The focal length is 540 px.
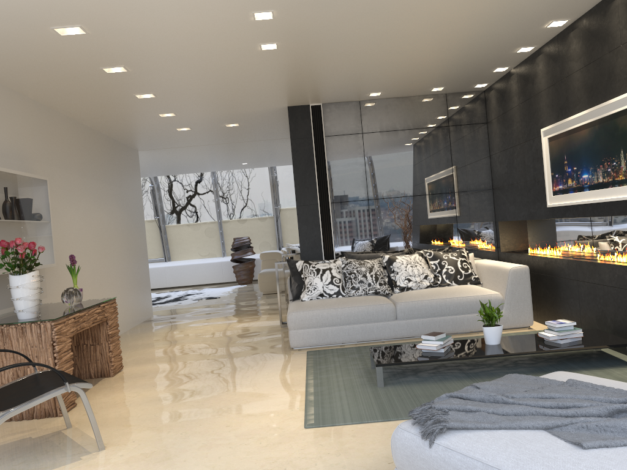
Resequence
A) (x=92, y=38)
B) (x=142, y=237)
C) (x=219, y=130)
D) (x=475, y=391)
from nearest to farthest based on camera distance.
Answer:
(x=475, y=391), (x=92, y=38), (x=219, y=130), (x=142, y=237)

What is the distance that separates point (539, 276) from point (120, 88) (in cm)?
492

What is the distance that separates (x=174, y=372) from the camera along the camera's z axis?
17.3ft

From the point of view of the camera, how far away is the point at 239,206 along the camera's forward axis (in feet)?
48.7

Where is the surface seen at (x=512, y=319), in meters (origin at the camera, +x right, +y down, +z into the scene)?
(2.12, 0.90, 5.78)

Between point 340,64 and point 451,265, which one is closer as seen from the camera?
point 340,64

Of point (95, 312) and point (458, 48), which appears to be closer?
point (95, 312)

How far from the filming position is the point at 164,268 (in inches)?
576

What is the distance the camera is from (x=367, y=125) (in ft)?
23.4

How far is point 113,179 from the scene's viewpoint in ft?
26.5

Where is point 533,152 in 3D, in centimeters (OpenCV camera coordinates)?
(237, -89, 585)

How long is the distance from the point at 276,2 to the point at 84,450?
3274 millimetres

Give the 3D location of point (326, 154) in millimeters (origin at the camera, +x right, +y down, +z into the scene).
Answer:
(165, -1056, 7119)

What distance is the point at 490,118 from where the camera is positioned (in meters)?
7.03

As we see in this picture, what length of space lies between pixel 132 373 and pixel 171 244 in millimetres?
9911

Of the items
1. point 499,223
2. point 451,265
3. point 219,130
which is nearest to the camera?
point 451,265

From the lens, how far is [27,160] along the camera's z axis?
553cm

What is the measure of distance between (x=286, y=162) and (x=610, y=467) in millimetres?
11511

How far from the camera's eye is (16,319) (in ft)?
14.2

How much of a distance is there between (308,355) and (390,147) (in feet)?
10.2

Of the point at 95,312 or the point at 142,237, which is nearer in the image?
the point at 95,312

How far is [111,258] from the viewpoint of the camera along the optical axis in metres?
7.71

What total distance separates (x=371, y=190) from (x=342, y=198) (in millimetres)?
395
